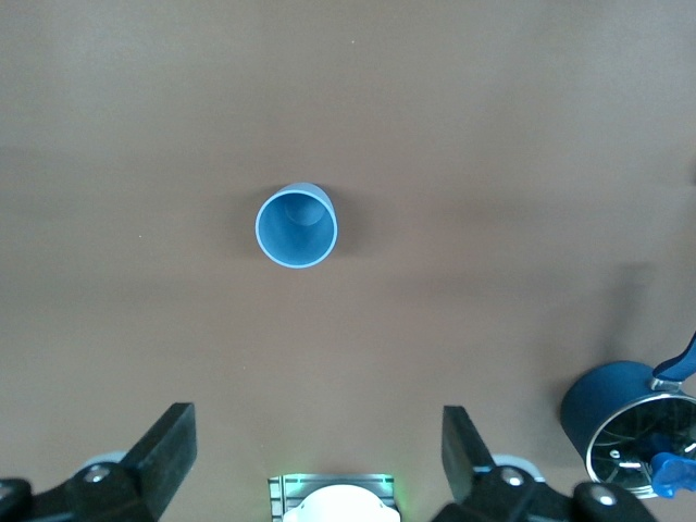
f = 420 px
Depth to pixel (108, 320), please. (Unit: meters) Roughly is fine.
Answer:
0.55 meters
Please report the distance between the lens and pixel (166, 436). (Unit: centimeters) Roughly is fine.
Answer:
13 centimeters
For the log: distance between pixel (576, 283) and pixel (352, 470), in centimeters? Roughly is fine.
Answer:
42 centimeters
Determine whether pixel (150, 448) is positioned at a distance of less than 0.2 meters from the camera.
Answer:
Yes
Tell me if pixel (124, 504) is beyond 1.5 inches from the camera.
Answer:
Yes
